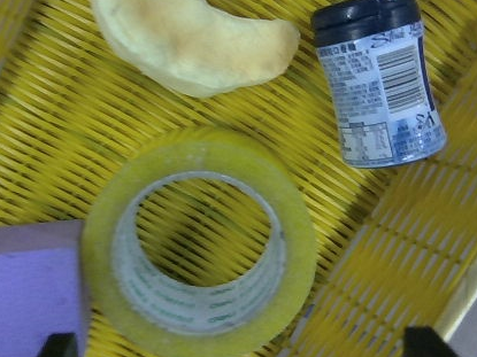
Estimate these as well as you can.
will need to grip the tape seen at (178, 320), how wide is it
Approx. 10.8 cm.

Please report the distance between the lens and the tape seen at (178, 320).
Approx. 26.0 cm.

